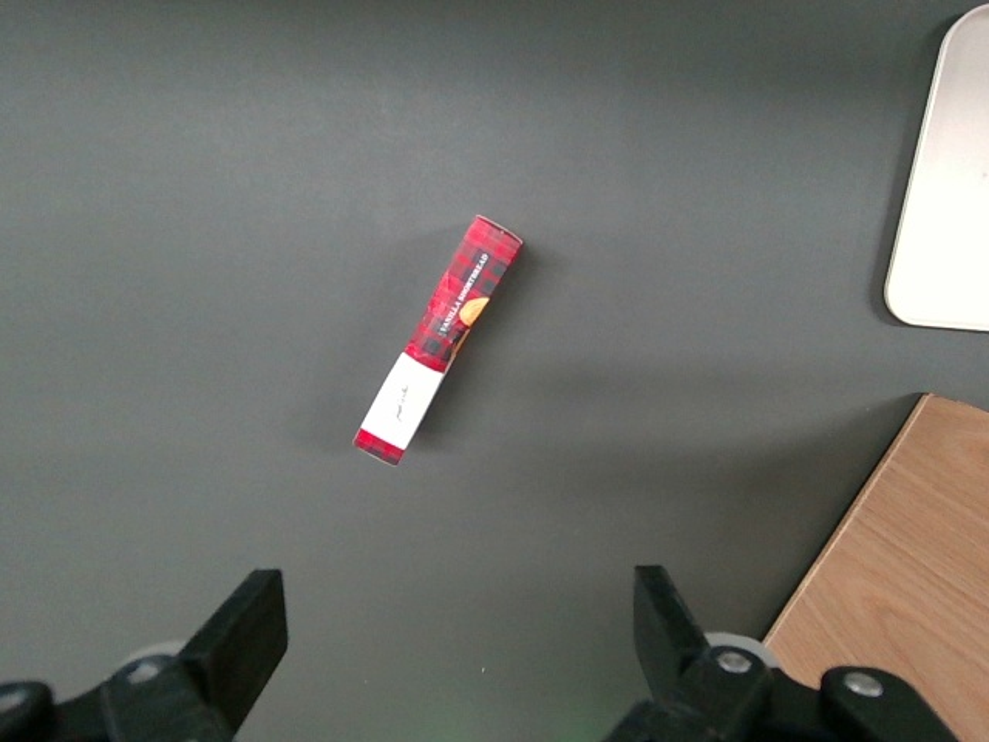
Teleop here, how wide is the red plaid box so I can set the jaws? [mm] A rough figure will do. 36
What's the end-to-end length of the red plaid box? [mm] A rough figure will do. 218
